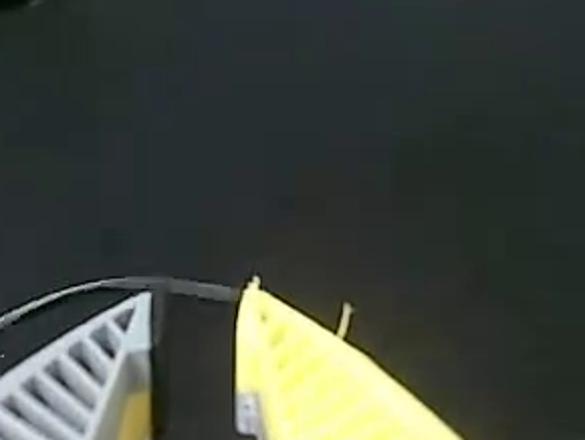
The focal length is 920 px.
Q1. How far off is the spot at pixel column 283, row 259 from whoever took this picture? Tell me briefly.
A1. Close to 370 mm.

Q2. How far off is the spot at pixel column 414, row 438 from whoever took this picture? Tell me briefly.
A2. Close to 98 mm.

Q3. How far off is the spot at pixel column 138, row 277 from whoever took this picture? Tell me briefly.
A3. Close to 361 mm.

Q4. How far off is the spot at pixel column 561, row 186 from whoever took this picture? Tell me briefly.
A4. Close to 400 mm.

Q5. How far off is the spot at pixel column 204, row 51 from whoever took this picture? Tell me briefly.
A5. Close to 470 mm.

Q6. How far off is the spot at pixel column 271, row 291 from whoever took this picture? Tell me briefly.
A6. Close to 357 mm.

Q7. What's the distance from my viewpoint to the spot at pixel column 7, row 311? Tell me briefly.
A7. About 349 mm from the camera.

